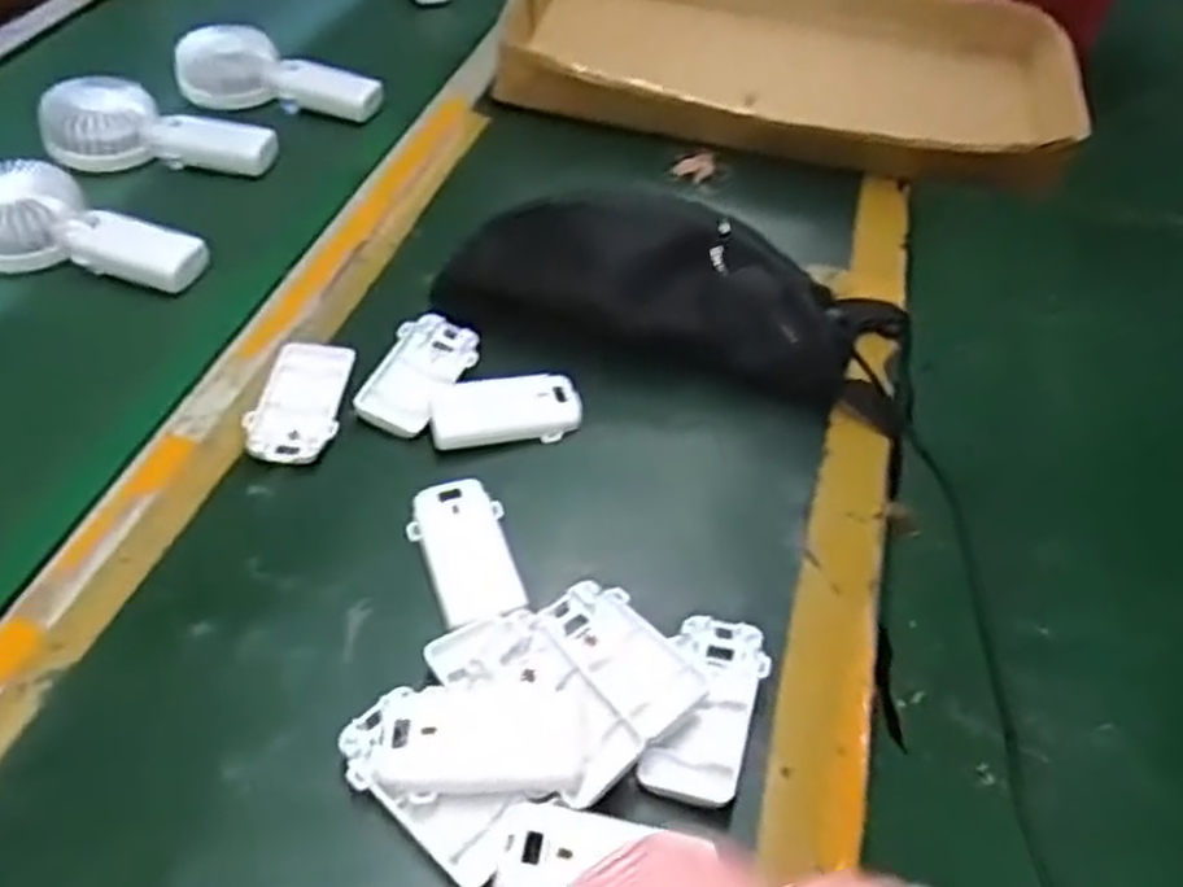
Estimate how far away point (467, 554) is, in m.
0.495
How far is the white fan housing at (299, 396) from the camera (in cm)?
56.7
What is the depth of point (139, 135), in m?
0.742
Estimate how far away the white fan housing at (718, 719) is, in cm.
45.0
